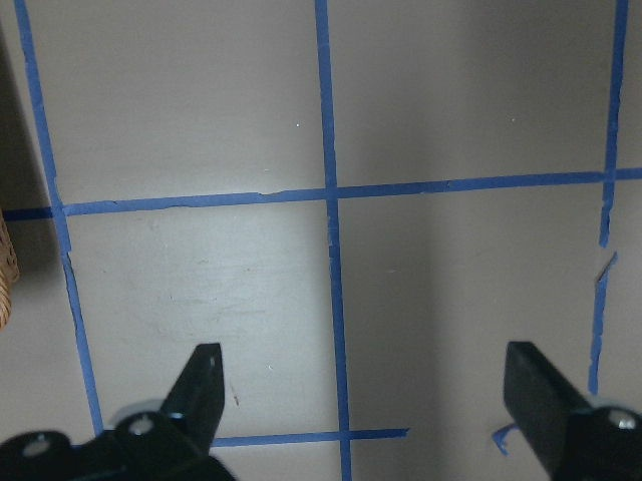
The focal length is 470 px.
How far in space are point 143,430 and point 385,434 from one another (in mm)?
398

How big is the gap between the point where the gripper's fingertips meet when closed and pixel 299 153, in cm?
26.1

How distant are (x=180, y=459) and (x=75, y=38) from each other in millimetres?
391

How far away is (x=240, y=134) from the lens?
1.276ft

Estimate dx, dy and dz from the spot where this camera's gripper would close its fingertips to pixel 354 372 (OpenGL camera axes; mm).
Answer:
(12, -86, -279)

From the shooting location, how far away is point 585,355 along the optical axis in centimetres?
43.4

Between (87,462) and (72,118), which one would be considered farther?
(72,118)

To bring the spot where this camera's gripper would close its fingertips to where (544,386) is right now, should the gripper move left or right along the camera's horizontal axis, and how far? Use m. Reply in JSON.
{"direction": "right", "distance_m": 0.042}

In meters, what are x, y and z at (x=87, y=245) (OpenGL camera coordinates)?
(-0.211, -0.005, -0.409)

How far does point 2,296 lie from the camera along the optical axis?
1.149 ft

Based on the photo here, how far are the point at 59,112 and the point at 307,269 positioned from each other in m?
0.242

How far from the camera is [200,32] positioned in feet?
1.216

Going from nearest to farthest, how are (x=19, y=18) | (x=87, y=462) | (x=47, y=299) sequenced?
(x=87, y=462) < (x=19, y=18) < (x=47, y=299)

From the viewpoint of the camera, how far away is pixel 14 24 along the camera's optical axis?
1.206 ft

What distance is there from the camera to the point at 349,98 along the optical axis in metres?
0.383

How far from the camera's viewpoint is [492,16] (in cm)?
36.9

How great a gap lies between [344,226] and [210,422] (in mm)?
288

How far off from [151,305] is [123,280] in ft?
0.108

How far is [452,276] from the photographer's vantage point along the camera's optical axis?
417 millimetres

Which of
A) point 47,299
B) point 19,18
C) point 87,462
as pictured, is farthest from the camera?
point 47,299

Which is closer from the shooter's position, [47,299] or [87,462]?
[87,462]

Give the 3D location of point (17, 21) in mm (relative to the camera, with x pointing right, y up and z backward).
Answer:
(-246, 172, -367)

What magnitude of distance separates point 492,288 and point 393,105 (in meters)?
0.182

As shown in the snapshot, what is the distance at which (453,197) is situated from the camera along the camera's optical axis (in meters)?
0.402

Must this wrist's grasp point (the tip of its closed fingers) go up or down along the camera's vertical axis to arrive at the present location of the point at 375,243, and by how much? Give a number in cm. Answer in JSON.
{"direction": "up", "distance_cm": 3.5}

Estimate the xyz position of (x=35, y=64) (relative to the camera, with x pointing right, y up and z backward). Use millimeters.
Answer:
(-236, 140, -375)

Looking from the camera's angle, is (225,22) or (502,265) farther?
(502,265)
